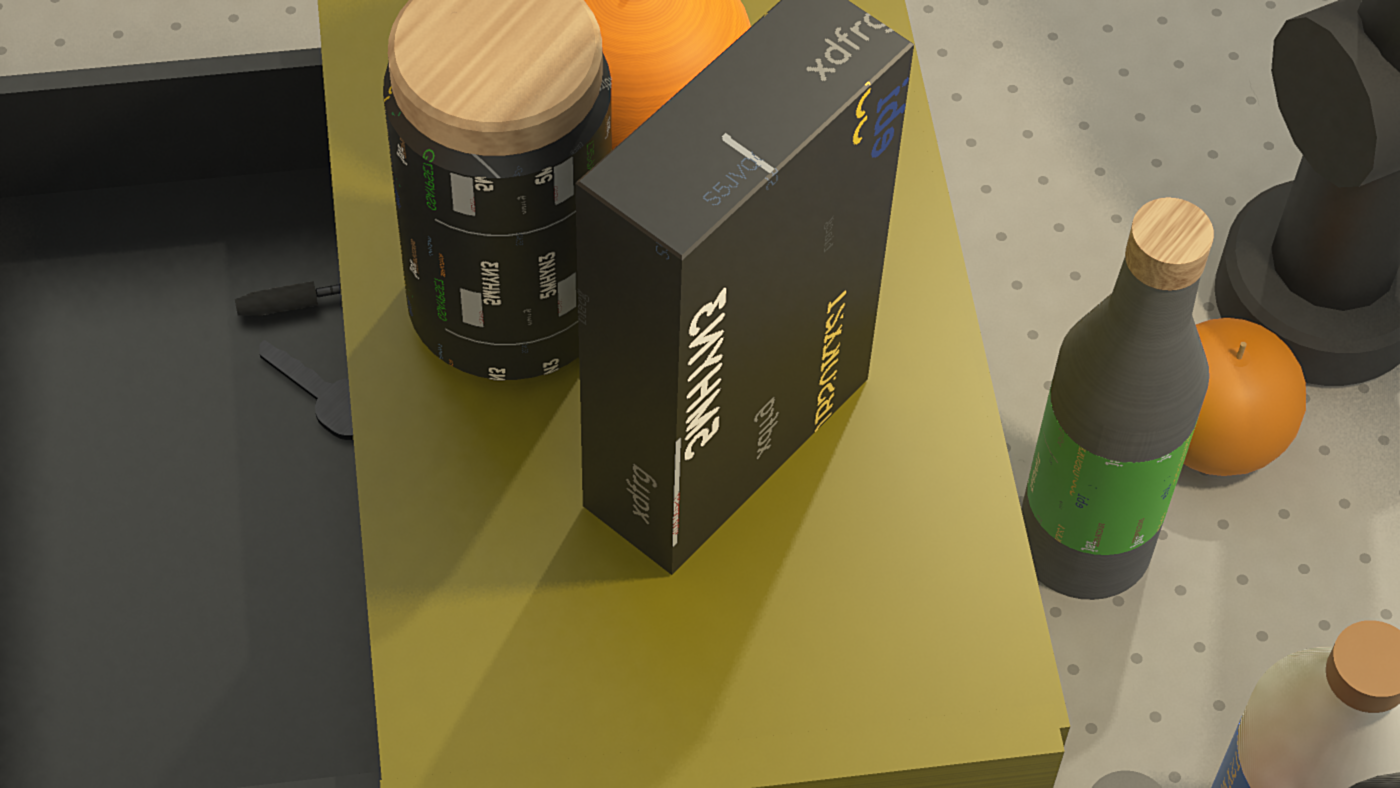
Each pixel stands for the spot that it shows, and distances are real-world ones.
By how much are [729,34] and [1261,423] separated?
1.299 ft

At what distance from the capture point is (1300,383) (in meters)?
1.208

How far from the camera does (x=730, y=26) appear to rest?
2.955 ft

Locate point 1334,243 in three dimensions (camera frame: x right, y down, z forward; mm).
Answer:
(275, -65, 1210)

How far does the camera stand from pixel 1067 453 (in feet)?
3.687

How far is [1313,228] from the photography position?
121.2 cm

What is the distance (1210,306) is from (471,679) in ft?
1.824

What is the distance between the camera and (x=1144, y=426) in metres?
1.088

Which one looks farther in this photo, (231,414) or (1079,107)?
(1079,107)

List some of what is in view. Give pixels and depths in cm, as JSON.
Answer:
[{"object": "box", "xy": [735, 270], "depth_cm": 75.3}, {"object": "key", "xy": [315, 386], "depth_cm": 100.3}]

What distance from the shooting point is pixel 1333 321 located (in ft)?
4.084

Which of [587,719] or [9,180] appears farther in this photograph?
[9,180]

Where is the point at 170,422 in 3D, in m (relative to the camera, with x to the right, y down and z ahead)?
(-0.189, 0.010, 0.997)

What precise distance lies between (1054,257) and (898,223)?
37.9 centimetres

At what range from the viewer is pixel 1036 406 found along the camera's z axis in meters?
1.259

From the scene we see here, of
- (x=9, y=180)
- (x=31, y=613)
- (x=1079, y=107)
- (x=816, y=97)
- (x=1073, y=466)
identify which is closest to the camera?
(x=816, y=97)

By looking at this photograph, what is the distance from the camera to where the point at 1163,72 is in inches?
53.69
